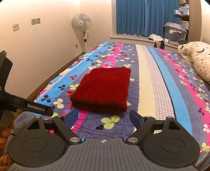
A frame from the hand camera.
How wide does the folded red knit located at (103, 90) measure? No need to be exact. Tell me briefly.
Around 24 centimetres, I'd say.
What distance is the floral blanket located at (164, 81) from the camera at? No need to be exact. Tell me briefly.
About 64 centimetres from the camera.
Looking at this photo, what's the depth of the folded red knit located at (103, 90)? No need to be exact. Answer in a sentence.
I'd say 44 centimetres.
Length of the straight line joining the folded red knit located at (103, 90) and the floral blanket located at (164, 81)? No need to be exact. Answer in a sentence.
I get 50 centimetres.
